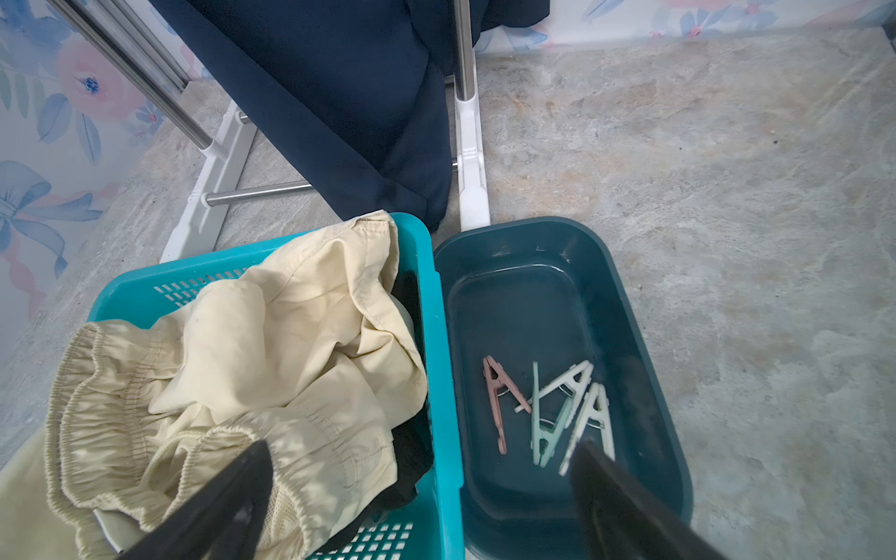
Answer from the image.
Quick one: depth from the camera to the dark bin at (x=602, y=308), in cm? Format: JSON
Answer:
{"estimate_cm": 28.6}
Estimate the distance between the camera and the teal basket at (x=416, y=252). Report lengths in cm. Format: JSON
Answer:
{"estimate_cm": 27.4}
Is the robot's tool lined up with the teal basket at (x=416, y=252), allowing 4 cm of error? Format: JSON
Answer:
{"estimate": true}
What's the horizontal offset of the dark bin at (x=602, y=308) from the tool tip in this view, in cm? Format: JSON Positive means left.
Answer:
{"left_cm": -15.7}
